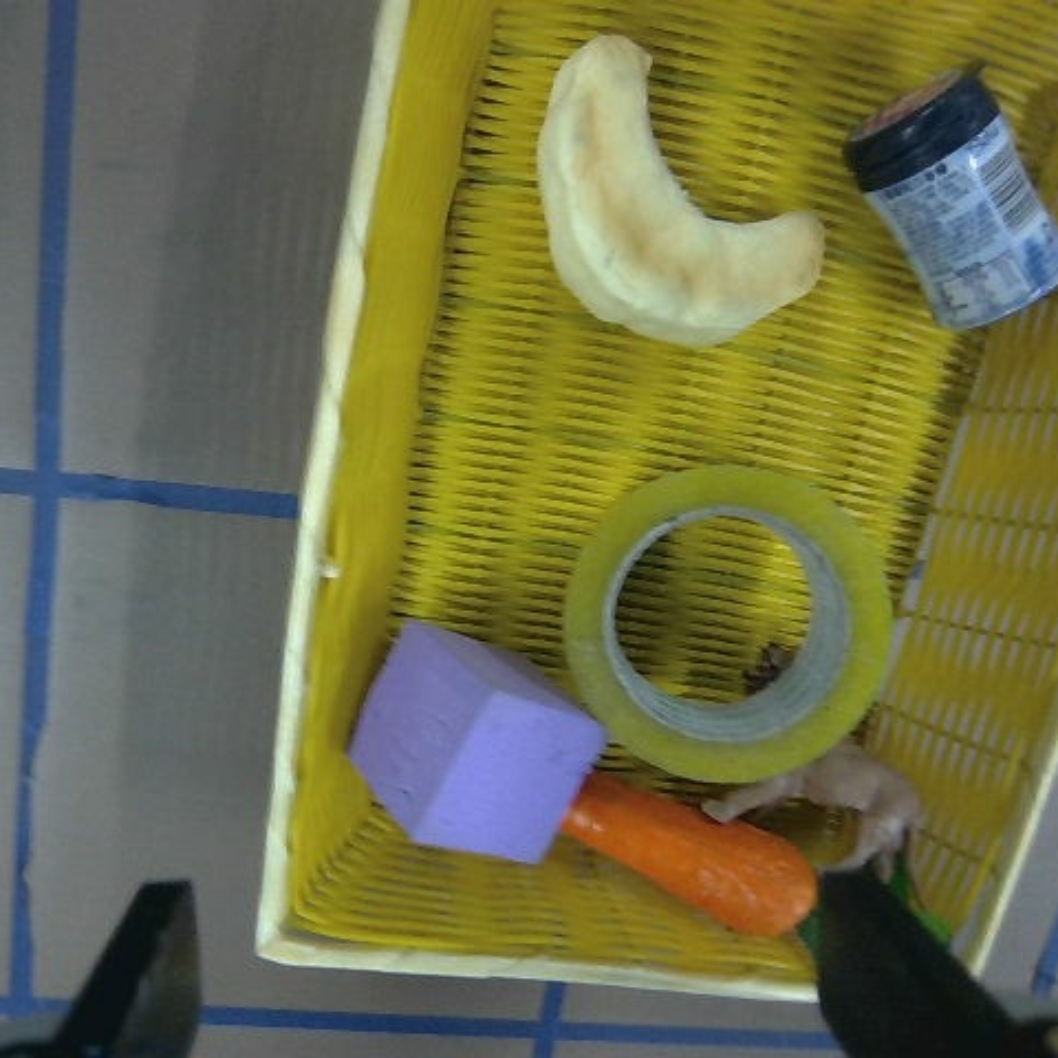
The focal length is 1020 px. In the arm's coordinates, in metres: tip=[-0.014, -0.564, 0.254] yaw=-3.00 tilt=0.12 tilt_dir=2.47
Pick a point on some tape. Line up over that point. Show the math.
Tape: at (761, 737)
Spot straight below the gripper: (408, 561)
Error right in the image ≈ 0.119 m
Error up in the image ≈ -0.054 m
Image right, in the arm's axes = (cos(yaw), sin(yaw)) = (cos(-3.00), sin(-3.00)) = (-0.990, -0.141)
Image up, in the arm's axes = (-sin(yaw), cos(yaw)) = (0.141, -0.990)
Move = error right · image right + error up · image up = 0.119 · (-0.990, -0.141) + (-0.054) · (0.141, -0.990) = (-0.125, 0.037) m
Target = tip + move = (-0.014, -0.564) + (-0.125, 0.037) = (-0.139, -0.527) m
Length of the move = √((-0.125)² + 0.037²) = 0.130 m
Already lined up (within 0.02 m)? 0.130 ≥ 0.02, so no
